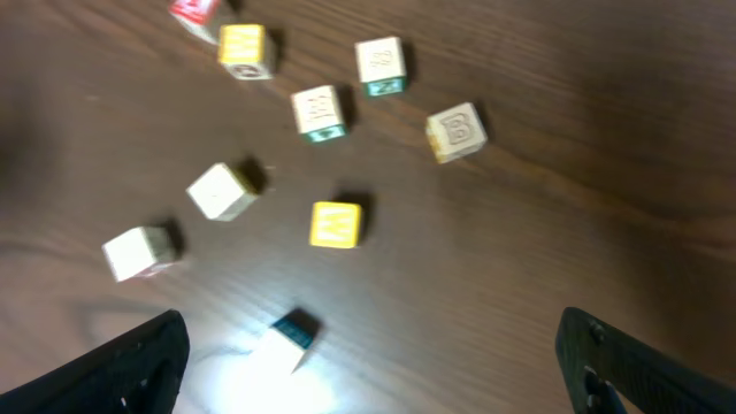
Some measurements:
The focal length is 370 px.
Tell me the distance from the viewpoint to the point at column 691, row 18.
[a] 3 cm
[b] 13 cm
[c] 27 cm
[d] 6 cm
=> [c] 27 cm
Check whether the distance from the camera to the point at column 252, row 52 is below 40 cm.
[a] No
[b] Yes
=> [b] Yes
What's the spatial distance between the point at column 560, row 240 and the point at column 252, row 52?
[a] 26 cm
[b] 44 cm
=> [a] 26 cm
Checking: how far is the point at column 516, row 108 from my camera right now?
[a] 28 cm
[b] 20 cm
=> [a] 28 cm
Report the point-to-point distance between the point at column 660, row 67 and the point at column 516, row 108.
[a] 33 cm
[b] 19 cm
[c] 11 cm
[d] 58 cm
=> [c] 11 cm
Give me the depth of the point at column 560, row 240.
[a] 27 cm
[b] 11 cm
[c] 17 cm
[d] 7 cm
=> [a] 27 cm
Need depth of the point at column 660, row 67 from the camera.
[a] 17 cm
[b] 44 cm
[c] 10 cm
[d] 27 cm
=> [d] 27 cm
